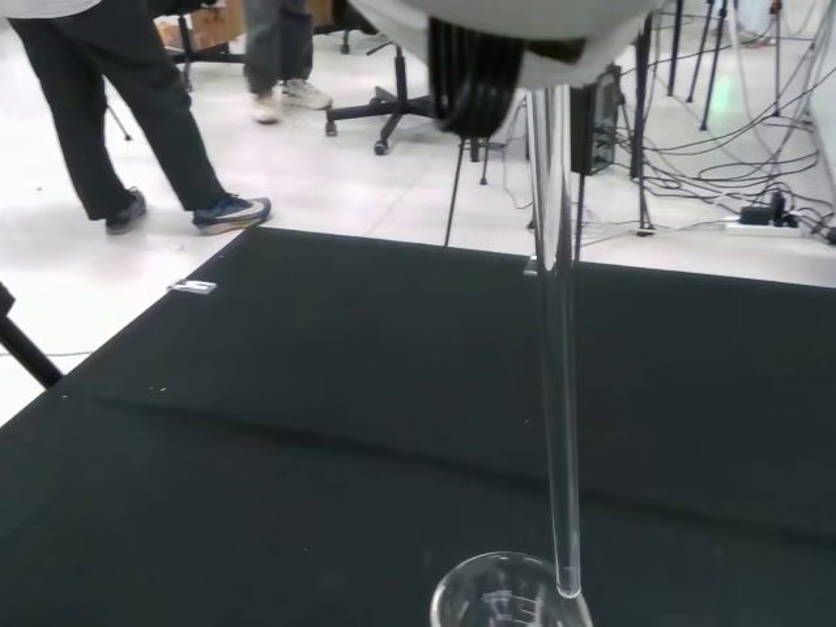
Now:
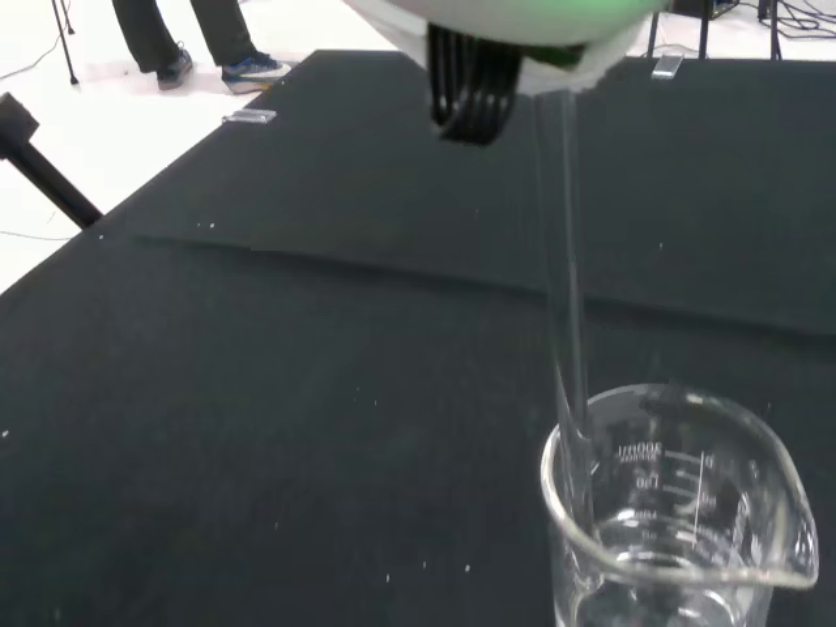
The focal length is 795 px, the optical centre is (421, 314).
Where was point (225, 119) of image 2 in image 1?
[170, 288]
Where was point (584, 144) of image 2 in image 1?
[470, 329]
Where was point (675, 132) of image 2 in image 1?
[540, 323]
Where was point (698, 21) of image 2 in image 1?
[577, 177]
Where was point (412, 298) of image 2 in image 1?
[333, 460]
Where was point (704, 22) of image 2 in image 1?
[582, 179]
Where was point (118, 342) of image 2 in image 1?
[85, 495]
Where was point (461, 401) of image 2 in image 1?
[372, 549]
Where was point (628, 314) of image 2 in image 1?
[500, 477]
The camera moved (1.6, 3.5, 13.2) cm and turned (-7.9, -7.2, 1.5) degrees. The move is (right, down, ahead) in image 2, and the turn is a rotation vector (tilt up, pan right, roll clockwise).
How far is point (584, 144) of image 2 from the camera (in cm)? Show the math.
Match in image 1: (470, 329)
Lens distortion: small
Corrected for the turn = (470, 329) rotated by (7.9, 7.2, -1.5) degrees = (571, 216)
Shift in y = 216 - 144 = 72 px
Pixels from centre = 216 - 314 = -98 px
Depth = (focal length * move down - pixels from centre * move ahead) / shift = (795 * 3.5 - (-98) * 13.2) / 72 = (2782.5 - (-1293.6)) / 72 = 4076.1 / 72 = 56.6 cm
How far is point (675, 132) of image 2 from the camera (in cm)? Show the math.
Match in image 1: (540, 323)
Lens distortion: small
Corrected for the turn = (540, 323) rotated by (7.9, 7.2, -1.5) degrees = (645, 207)
Shift in y = 207 - 132 = 75 px
Pixels from centre = 207 - 314 = -107 px
Depth = (focal length * move down - pixels from centre * move ahead) / shift = (795 * 3.5 - (-107) * 13.2) / 75 = (2782.5 - (-1412.4)) / 75 = 4194.9 / 75 = 55.9 cm
